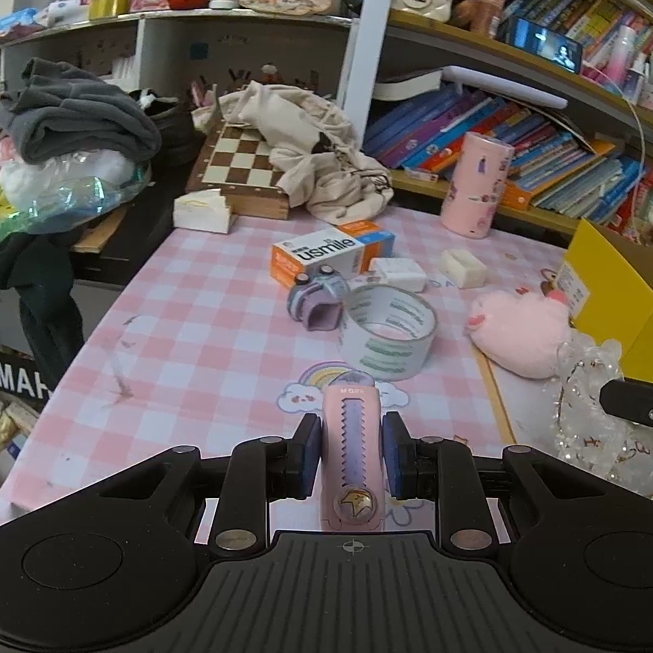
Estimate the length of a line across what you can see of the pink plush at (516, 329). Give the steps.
Real size ≈ 7.7 cm
Opposite edges: (503, 368), (531, 291)
Size in pixels = √((531 − 503)² + (368 − 291)²) = 82 px
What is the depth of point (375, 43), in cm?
50.4
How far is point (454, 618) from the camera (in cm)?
4.2
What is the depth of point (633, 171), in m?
0.69
